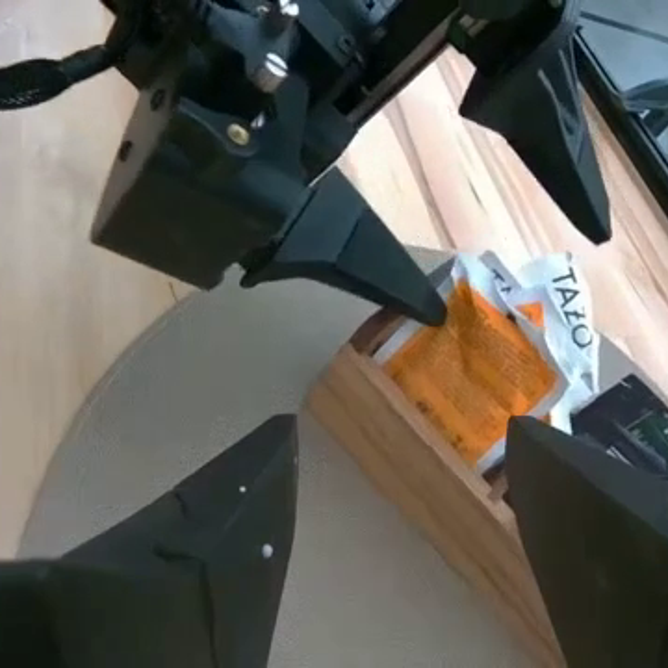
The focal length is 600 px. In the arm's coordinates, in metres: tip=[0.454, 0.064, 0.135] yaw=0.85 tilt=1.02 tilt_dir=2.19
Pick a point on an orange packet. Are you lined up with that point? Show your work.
Orange packet: pixel (474, 377)
Spot straight below the gripper: (241, 599)
Offset right in the picture ~ 0.070 m
Offset up in the picture ~ 0.075 m
Picture right, in the arm's axes = (cos(yaw), sin(yaw)) = (cos(0.85), sin(0.85)) = (0.660, 0.751)
Picture up, in the arm's axes = (-sin(yaw), cos(yaw)) = (-0.751, 0.660)
Move = offset right * picture right + offset up * picture up = 0.070 * (0.660, 0.751) + 0.075 * (-0.751, 0.660) = (-0.010, 0.102) m
Target = tip + move = (0.454, 0.064) + (-0.010, 0.102) = (0.444, 0.166) m
Distance to move = sqrt((-0.010)**2 + 0.102**2) = 0.102 m
Lined up (within 0.02 m)? 0.102 >= 0.02, so no
